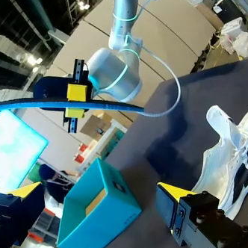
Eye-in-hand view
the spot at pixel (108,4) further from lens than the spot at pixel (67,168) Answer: nope
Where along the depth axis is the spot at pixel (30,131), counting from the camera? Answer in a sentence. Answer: I'd estimate 1.43 m.
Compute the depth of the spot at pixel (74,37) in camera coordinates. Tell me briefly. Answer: 1.96 m.
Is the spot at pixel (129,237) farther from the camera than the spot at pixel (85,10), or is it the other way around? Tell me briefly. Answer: The spot at pixel (85,10), by depth.
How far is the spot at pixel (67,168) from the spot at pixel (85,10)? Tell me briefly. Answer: Roughly 6.89 m.
